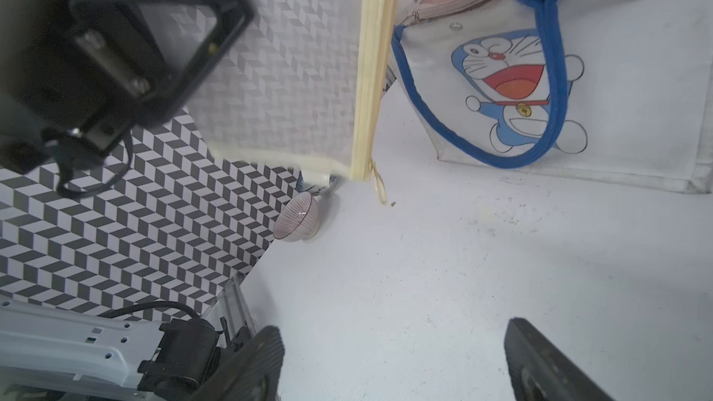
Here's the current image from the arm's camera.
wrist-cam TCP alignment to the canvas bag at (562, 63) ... Right: 13.1 centimeters, then up: 7.9 centimeters.
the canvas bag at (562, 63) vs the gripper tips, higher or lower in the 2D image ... Higher.
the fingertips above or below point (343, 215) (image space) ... Below.
